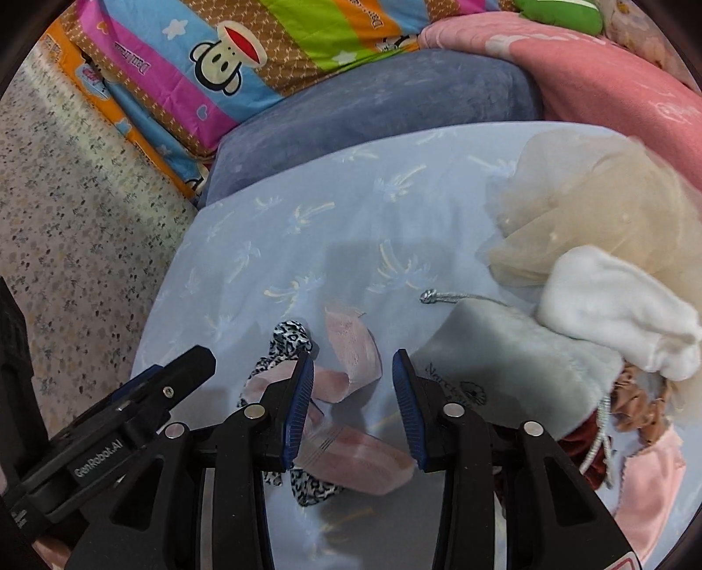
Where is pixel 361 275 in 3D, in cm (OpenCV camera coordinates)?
(0.6, -1.4, 19.6)

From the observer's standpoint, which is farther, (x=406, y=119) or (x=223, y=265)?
(x=406, y=119)

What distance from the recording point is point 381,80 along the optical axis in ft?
1.479

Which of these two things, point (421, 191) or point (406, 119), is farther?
point (406, 119)

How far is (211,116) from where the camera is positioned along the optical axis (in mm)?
534

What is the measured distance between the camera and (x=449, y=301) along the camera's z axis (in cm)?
16.0

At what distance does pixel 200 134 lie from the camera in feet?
1.849

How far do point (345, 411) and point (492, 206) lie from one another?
0.179m

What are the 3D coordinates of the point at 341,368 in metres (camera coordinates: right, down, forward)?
(-0.007, 0.046, 0.166)

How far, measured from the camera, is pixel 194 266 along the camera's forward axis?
0.316m

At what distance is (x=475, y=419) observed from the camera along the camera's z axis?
7.2 cm

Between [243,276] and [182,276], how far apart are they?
142mm

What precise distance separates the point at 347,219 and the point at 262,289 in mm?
97

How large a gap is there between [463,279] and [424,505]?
13.7 centimetres

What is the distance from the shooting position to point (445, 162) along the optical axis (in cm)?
22.3

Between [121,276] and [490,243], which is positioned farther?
[121,276]

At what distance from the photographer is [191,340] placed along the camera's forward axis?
0.800 ft

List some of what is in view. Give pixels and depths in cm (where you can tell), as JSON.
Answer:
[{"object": "pink ribbed band", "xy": [353, 346]}, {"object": "leopard band", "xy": [289, 336]}, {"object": "pale drawstring pouch", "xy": [518, 359]}, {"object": "cushion", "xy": [272, 245], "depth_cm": 25.9}, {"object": "white sock", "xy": [614, 302]}]
